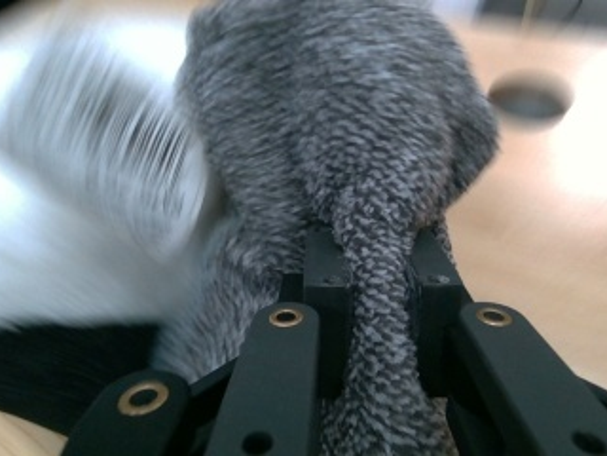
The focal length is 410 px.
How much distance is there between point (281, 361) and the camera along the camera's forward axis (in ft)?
0.199

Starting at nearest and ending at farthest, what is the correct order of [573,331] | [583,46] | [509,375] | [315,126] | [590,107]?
[509,375] → [315,126] → [573,331] → [590,107] → [583,46]

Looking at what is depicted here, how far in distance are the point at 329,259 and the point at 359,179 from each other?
18 mm

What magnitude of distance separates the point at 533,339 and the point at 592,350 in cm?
13.2

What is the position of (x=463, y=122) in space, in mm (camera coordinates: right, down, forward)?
(38, -25, 95)

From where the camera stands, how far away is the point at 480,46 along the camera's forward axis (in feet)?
0.999

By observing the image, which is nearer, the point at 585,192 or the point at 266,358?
the point at 266,358

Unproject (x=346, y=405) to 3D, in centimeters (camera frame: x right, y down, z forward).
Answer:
(0.8, 3.3, 7.6)

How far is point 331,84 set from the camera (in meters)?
0.087

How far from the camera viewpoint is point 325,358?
0.253 feet

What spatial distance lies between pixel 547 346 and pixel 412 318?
24 millimetres

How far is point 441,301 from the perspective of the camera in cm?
7.4

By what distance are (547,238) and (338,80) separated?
0.162m

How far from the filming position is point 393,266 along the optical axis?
80 millimetres

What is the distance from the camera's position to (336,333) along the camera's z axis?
0.076 m

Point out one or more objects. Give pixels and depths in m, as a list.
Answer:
- grey knitted cloth (357, 143): 0.085 m

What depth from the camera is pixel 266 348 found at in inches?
2.52

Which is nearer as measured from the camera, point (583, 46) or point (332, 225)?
point (332, 225)
